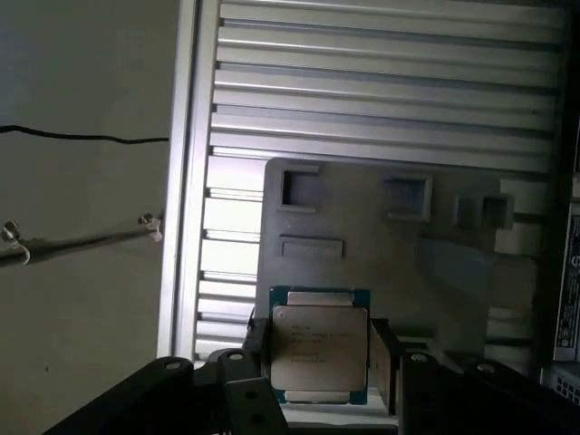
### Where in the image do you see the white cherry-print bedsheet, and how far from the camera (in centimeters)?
Not in this picture

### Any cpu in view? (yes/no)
Yes

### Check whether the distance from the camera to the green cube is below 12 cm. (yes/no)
Not in view

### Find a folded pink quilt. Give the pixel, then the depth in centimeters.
Not in this picture

